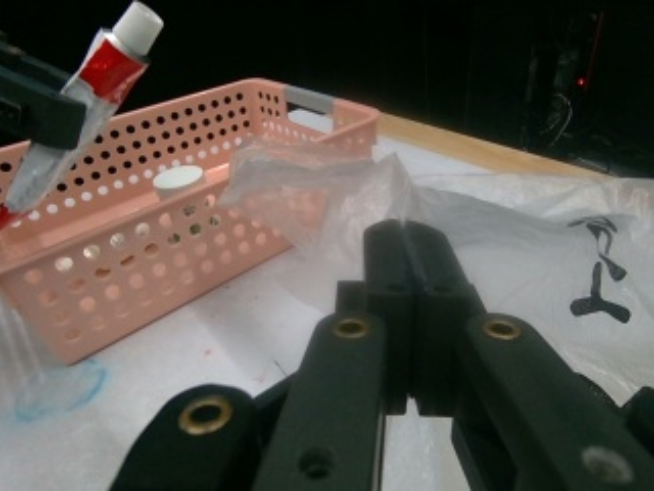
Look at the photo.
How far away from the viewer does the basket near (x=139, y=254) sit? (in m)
0.283 m
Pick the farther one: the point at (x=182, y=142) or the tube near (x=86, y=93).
The point at (x=182, y=142)
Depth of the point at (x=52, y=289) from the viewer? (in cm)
26.0 cm
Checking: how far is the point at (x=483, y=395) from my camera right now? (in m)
0.061 m
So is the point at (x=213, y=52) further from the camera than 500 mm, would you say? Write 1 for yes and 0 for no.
1
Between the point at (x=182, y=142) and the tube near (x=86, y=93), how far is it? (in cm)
28.0 cm
